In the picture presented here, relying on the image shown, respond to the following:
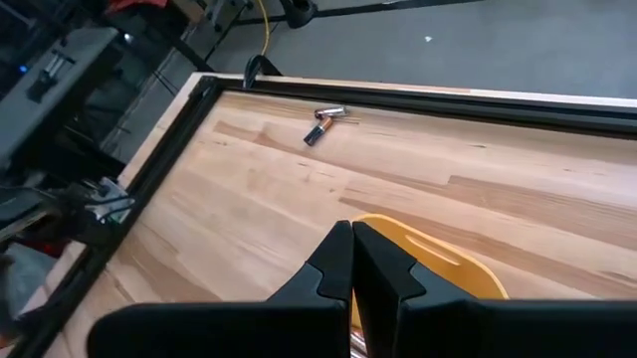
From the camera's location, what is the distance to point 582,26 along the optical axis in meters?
1.292

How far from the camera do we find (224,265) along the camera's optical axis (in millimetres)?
449

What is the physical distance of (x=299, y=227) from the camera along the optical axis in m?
0.417

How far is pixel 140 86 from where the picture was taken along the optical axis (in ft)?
11.394

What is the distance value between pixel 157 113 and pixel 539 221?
3.181m

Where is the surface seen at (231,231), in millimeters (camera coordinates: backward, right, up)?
(-475, -137, -77)

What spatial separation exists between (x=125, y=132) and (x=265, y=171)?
10.347 ft

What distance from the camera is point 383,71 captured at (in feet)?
5.687

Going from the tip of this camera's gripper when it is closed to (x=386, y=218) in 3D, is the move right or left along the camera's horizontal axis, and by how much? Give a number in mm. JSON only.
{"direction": "right", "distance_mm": 41}

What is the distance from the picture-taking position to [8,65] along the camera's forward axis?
8.586 feet

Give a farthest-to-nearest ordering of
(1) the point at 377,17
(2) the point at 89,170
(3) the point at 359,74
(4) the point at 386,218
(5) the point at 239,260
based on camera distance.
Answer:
(1) the point at 377,17 > (3) the point at 359,74 > (2) the point at 89,170 > (5) the point at 239,260 > (4) the point at 386,218

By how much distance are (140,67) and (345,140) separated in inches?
154.33

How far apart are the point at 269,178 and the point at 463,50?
56.14 inches

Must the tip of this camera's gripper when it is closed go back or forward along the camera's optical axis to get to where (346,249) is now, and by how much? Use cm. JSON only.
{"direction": "back", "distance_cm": 2.7}

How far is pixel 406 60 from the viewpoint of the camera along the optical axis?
5.550 feet

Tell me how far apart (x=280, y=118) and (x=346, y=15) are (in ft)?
6.339

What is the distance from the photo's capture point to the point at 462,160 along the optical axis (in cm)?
34.8

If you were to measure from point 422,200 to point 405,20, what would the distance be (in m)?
1.812

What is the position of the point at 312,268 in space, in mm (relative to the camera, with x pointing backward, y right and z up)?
(-70, -3, -20)

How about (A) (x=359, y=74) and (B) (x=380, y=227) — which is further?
(A) (x=359, y=74)

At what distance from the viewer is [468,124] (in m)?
0.365

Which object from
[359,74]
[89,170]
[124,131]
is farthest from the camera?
[124,131]

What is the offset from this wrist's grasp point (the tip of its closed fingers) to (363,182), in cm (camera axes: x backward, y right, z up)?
(-29.0, 3.8, 1.4)

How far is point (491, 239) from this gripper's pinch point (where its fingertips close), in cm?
23.9

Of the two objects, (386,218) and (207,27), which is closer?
(386,218)

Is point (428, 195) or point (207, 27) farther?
point (207, 27)

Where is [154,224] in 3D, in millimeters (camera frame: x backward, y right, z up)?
(-583, -308, -82)
